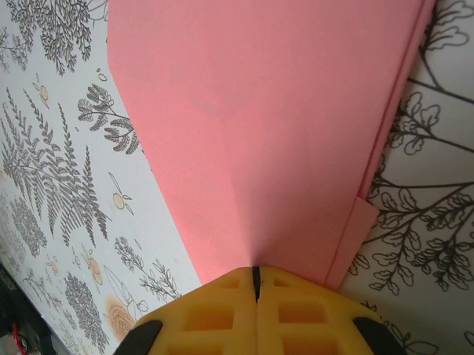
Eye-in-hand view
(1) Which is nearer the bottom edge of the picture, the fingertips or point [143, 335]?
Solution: point [143, 335]
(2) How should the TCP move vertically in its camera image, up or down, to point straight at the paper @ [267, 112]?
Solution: up
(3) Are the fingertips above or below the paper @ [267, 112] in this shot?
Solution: below
